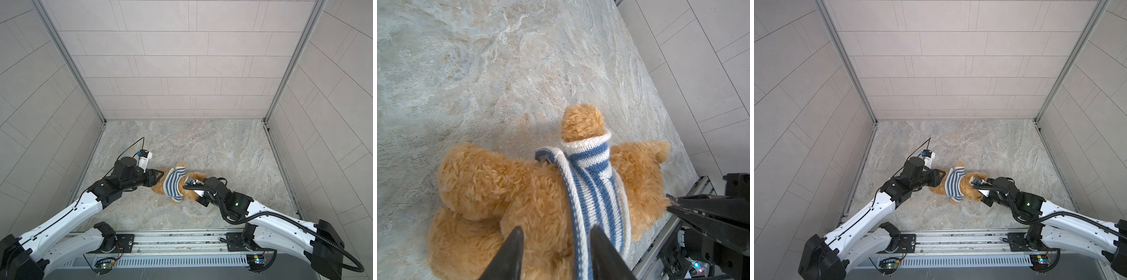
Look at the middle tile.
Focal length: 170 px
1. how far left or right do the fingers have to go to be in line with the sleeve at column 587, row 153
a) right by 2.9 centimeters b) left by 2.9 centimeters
a)
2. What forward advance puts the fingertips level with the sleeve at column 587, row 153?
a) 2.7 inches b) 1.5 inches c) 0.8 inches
a)
